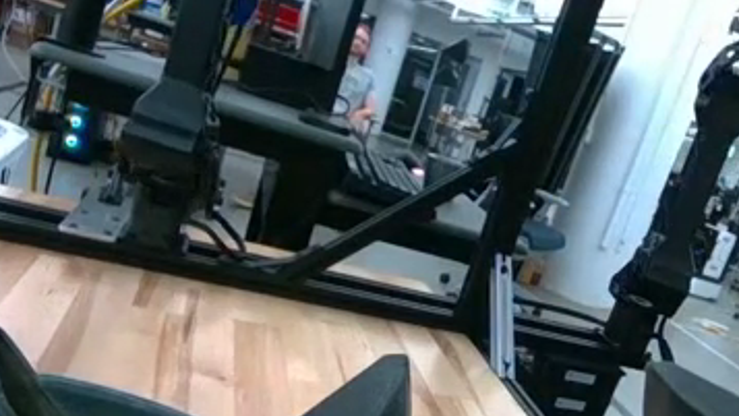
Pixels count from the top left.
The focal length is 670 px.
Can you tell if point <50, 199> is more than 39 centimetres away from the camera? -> Yes.
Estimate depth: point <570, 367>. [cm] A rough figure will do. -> 77 centimetres.
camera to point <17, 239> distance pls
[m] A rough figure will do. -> 0.63 metres.
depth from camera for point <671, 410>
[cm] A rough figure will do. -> 9 centimetres.
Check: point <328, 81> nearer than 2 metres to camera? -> Yes.
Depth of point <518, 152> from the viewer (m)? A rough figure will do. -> 0.73 metres.
